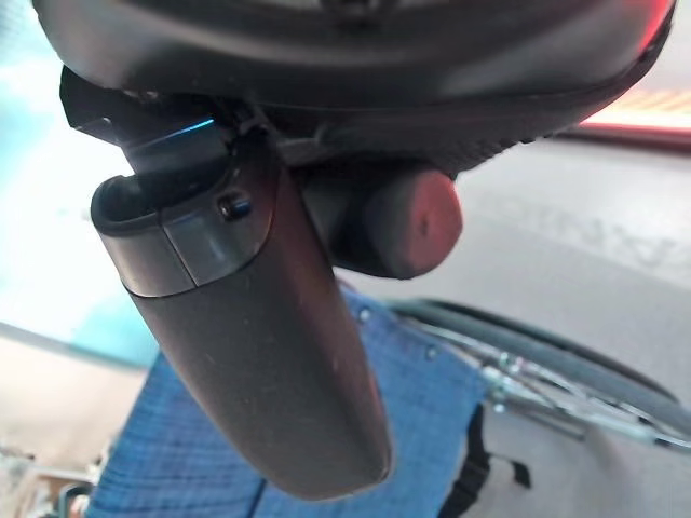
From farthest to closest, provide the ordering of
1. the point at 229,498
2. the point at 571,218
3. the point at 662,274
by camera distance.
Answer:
the point at 571,218
the point at 662,274
the point at 229,498

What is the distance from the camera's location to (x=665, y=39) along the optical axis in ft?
0.176

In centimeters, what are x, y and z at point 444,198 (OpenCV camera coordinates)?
(2.4, -1.7, 7.6)

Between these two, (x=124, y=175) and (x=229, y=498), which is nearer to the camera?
(x=124, y=175)

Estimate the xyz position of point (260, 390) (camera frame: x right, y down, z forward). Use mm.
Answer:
(-17, 24, 66)

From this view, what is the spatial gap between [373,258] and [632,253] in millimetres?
793

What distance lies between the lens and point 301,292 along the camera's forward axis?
0.063 metres

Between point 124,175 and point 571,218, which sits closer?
point 124,175

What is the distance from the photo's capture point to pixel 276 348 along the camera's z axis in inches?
2.47

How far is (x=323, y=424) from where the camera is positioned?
0.234 feet

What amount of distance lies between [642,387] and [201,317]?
380 millimetres

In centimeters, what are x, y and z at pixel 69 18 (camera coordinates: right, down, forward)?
(-3.6, -3.3, 4.2)

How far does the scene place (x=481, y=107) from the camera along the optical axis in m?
0.053

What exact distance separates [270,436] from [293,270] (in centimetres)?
3.8

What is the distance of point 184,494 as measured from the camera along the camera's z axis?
183 millimetres

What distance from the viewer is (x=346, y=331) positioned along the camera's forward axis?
72 millimetres

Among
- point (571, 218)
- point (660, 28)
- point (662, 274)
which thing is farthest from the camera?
point (571, 218)

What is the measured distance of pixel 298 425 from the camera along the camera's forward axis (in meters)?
0.070

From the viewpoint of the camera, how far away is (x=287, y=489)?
3.06 inches

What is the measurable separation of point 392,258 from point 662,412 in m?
0.346

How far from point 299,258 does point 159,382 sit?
149 millimetres

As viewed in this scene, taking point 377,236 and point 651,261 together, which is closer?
point 377,236
